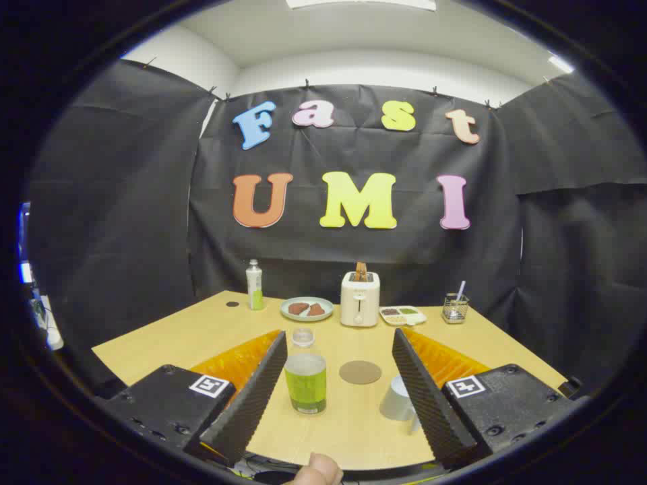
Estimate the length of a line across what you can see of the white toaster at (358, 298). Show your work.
True span ≈ 11.8 cm
Edges: (341, 298), (378, 300)
Span in the image = √((378 − 341)² + (300 − 298)²) = 37 px
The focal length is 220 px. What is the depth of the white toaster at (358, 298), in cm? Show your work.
Distance = focal length × true span / span in the image = 220 × 11.8 / 37 = 70.2 cm
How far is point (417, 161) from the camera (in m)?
0.929
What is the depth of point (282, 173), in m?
0.972
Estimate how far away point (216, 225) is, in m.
0.942
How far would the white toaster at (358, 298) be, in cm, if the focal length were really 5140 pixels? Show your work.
Distance = focal length × true span / span in the image = 5140 × 11.8 / 37 = 1639.2 cm
